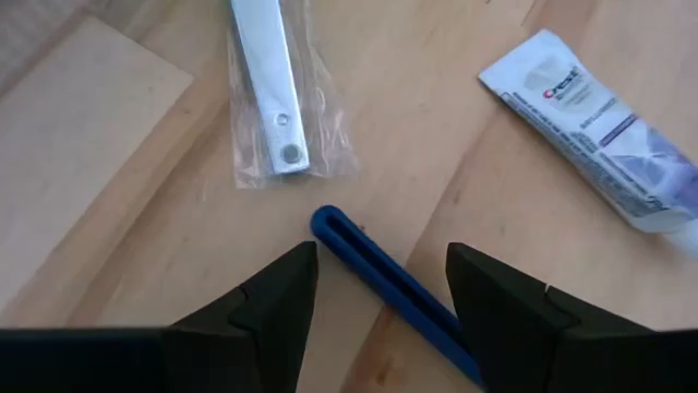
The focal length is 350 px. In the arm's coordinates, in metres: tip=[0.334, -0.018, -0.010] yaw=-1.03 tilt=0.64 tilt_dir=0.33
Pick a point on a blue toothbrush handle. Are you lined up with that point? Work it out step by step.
Blue toothbrush handle: pixel (371, 268)
Where the gripper would land if lowered vertically: (384, 261)
Offset right in the picture ≈ -0.005 m
Offset up in the picture ≈ -0.002 m
Picture right, in the arm's axes = (cos(yaw), sin(yaw)) = (cos(-1.03), sin(-1.03)) = (0.515, -0.857)
Picture up, in the arm's axes = (-sin(yaw), cos(yaw)) = (0.857, 0.515)
Move = offset right × picture right + offset up × picture up = -0.005 × (0.515, -0.857) + (-0.002) × (0.857, 0.515) = (-0.004, 0.003) m
Target = tip + move = (0.334, -0.018) + (-0.004, 0.003) = (0.330, -0.015) m
Length of the move = √((-0.004)² + 0.003²) = 0.005 m
Lined up (within 0.02 m)? 0.005 < 0.02, so yes
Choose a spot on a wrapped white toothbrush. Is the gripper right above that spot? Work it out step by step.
Wrapped white toothbrush: pixel (273, 88)
Where the gripper would land if lowered vertically: (384, 261)
Offset right in the picture ≈ -0.038 m
Offset up in the picture ≈ 0.054 m
Picture right, in the arm's axes = (cos(yaw), sin(yaw)) = (cos(-1.03), sin(-1.03)) = (0.515, -0.857)
Picture up, in the arm's axes = (-sin(yaw), cos(yaw)) = (0.857, 0.515)
Move = offset right × picture right + offset up × picture up = -0.038 × (0.515, -0.857) + 0.054 × (0.857, 0.515) = (0.027, 0.060) m
Target = tip + move = (0.334, -0.018) + (0.027, 0.060) = (0.361, 0.042) m
Length of the move = √(0.027² + 0.060²) = 0.066 m
Lined up (within 0.02 m)? 0.066 ≥ 0.02, so no
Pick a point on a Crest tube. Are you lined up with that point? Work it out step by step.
Crest tube: pixel (594, 115)
Where the gripper would land if lowered vertically: (384, 261)
Offset right in the picture ≈ 0.073 m
Offset up in the picture ≈ 0.050 m
Picture right, in the arm's axes = (cos(yaw), sin(yaw)) = (cos(-1.03), sin(-1.03)) = (0.515, -0.857)
Picture up, in the arm's axes = (-sin(yaw), cos(yaw)) = (0.857, 0.515)
Move = offset right × picture right + offset up × picture up = 0.073 × (0.515, -0.857) + 0.050 × (0.857, 0.515) = (0.080, -0.037) m
Target = tip + move = (0.334, -0.018) + (0.080, -0.037) = (0.414, -0.055) m
Length of the move = √(0.080² + (-0.037)²) = 0.088 m
Lined up (within 0.02 m)? 0.088 ≥ 0.02, so no
